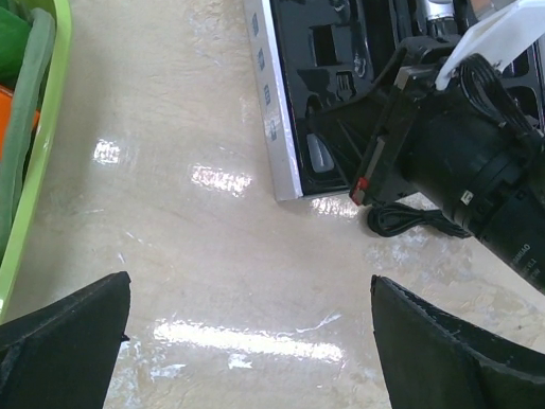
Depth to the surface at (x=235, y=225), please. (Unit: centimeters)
36.4 cm
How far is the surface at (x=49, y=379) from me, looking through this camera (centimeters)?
9.2 cm
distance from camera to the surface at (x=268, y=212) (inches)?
14.7 in
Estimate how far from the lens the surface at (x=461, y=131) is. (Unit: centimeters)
21.1 cm
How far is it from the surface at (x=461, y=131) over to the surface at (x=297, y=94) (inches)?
5.8 in
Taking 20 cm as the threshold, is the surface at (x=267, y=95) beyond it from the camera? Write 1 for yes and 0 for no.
1
